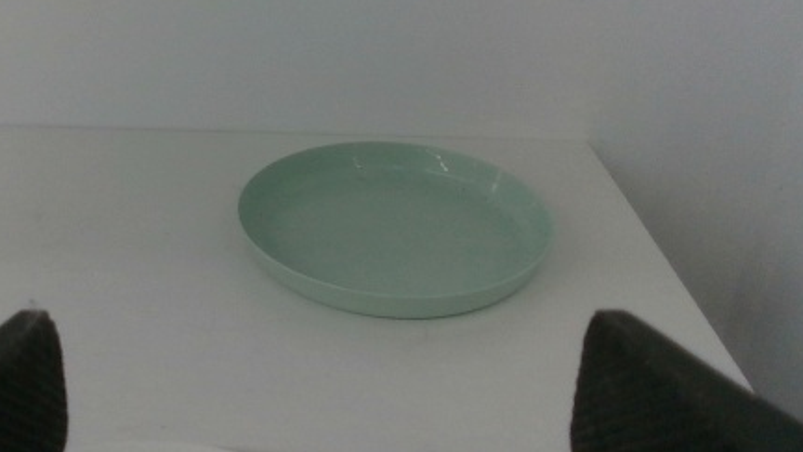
[request] Measure the sideways offset of the mint green bowl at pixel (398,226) from the jaws.
[reply] It comes to 6.6 centimeters to the right.
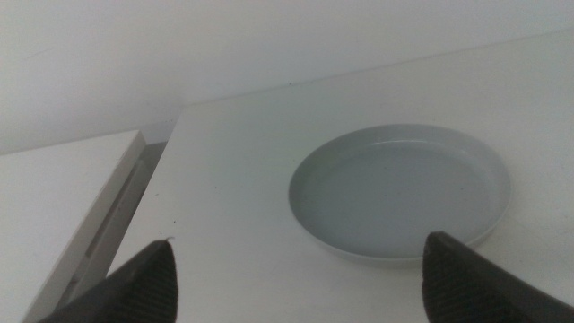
[request] Measure the sideways offset of the grey-blue bowl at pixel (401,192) from the jaws.
[reply] It comes to 9.9 centimeters to the right.
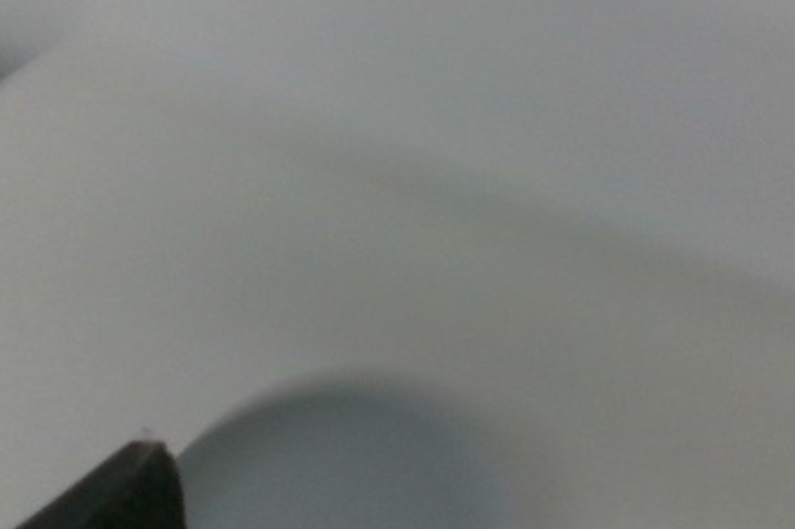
[request] Measure the sideways offset of the bowls at pixel (337,509) from the jaws.
[reply] It comes to 6.5 centimeters to the left.
